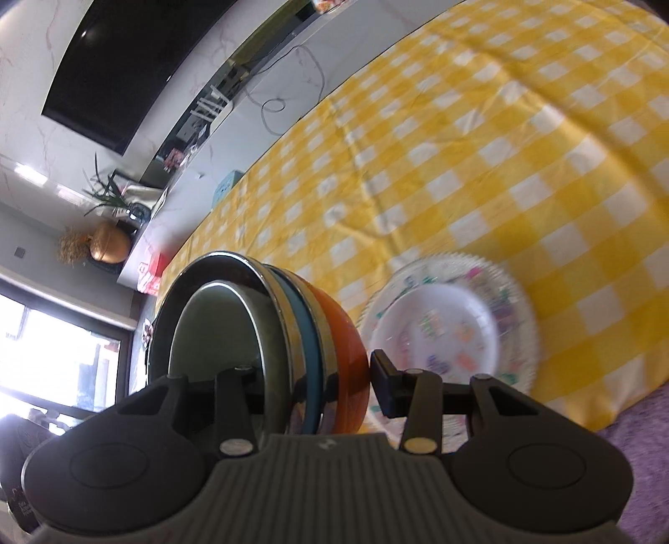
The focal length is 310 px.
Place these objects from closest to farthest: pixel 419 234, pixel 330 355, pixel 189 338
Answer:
pixel 330 355, pixel 189 338, pixel 419 234

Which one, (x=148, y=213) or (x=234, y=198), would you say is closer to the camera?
(x=234, y=198)

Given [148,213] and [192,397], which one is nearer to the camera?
[192,397]

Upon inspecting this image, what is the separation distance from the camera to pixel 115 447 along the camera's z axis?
4.8cm

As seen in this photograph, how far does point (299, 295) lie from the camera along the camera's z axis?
0.385ft

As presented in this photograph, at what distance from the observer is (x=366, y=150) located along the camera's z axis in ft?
1.232

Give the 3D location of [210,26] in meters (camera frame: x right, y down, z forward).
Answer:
(-0.596, -1.276, 1.093)

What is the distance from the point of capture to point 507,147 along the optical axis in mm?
240

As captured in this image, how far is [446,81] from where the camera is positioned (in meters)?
0.321

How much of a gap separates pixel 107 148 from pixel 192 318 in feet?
6.721

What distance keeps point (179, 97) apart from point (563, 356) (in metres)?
1.993

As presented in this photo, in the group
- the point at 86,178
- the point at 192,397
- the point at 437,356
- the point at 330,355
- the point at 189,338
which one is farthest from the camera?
the point at 86,178

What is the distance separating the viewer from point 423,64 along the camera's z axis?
361mm

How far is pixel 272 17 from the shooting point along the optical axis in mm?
1250

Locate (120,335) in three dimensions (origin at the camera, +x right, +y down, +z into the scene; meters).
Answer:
(-1.886, 0.482, 2.344)

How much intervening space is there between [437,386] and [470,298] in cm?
13.4

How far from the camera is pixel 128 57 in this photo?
3.512 feet

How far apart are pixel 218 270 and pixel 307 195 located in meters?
0.306

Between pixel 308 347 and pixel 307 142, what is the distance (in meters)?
0.462

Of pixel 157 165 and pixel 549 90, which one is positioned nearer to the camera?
pixel 549 90

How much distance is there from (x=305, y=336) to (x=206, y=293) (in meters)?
0.063

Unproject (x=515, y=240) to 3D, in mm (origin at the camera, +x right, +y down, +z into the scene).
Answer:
(146, -32, 215)

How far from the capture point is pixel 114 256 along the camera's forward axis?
79.83 inches
